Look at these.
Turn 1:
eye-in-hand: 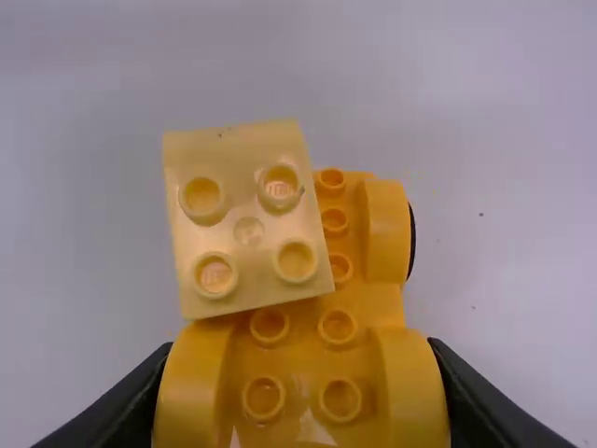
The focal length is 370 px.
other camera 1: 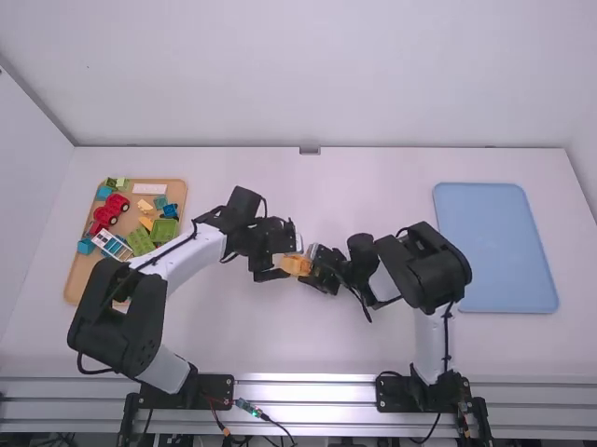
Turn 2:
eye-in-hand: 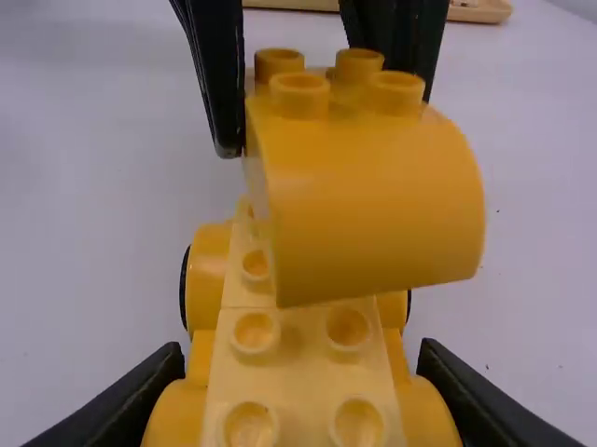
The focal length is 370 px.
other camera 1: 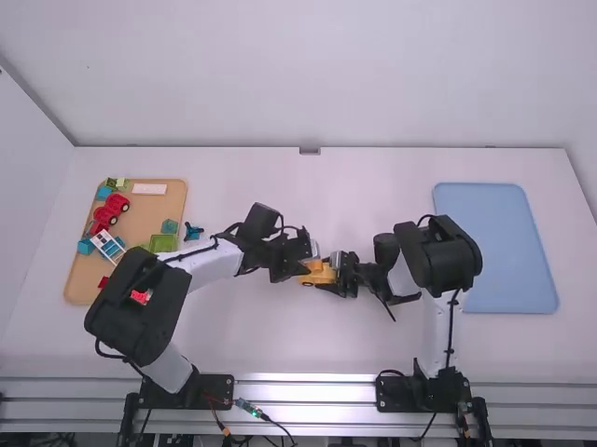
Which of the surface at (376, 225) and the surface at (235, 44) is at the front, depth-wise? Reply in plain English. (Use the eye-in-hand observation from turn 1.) The nearer one is the surface at (376, 225).
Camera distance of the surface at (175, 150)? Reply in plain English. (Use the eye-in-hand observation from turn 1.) Depth: 0.084m.
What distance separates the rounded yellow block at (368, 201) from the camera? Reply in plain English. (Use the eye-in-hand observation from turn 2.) I'd say 0.050m.
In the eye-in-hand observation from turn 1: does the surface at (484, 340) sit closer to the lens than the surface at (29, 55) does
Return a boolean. true
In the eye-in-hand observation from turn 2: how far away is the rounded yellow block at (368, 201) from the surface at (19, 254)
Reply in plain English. Approximately 0.135m.
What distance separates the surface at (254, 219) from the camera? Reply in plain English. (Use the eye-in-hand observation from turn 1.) Its depth is about 0.081m.
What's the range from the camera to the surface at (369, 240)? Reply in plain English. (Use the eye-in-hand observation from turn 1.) 0.097m or so.
